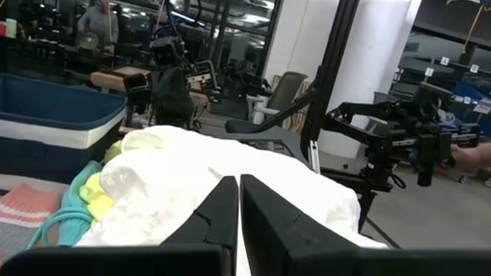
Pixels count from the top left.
| sideways and up-down end effector shift to the blue cloth at column 74, row 216 | 17.0 centimetres to the left, 14.5 centimetres down. |
| the blue bin at column 26, row 129 side relative to gripper (left/right) | Left. |
| the blue cloth at column 74, row 216 depth along approach from the jaw tips | 19.3 centimetres. |
| distance from fingertips to the yellow cloth at column 101, row 203 | 28.0 centimetres. |
| depth at the blue bin at column 26, row 129 | 37.6 centimetres. |
